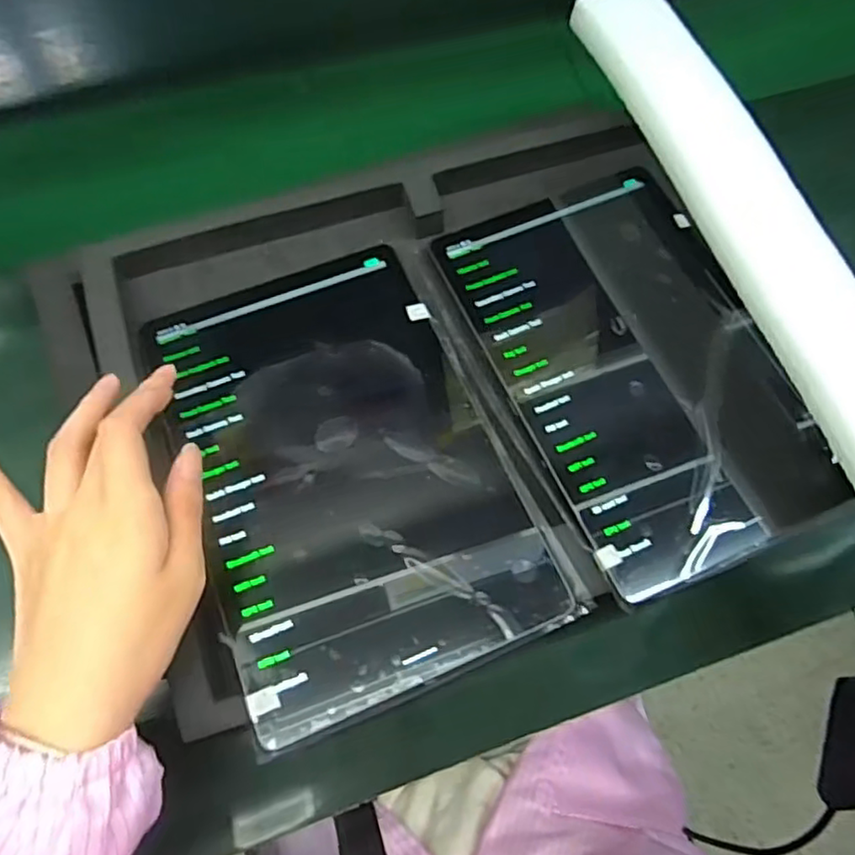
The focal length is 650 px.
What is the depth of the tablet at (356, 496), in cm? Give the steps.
Endpoints: (232, 293), (410, 690)
True size ≈ 24.3 cm
Size in the image = sqrt((410 - 232)^2 + (690 - 293)^2) = 435 px
Distance = focal length * true size / size in the image = 650 * 24.3 / 435 = 36.3 cm
